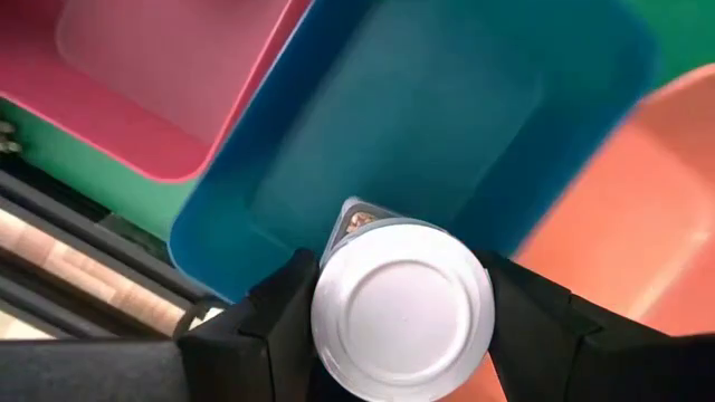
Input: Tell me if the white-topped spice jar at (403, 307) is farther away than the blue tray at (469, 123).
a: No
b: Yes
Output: a
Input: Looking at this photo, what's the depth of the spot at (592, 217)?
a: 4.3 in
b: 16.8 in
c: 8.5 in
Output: c
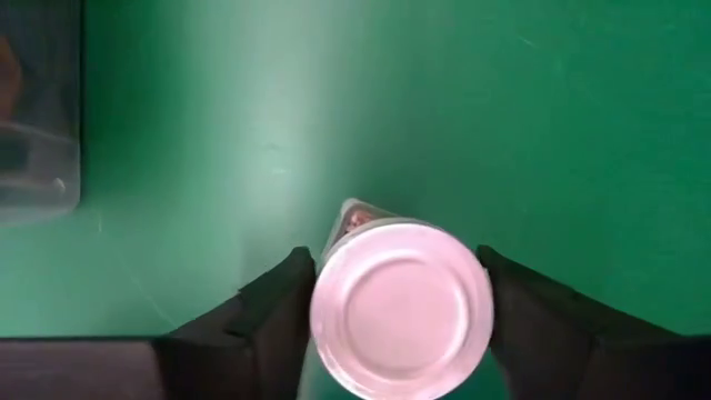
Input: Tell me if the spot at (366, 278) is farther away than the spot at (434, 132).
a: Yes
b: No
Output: b
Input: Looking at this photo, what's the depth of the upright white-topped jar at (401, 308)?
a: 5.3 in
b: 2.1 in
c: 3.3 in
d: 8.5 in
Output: c
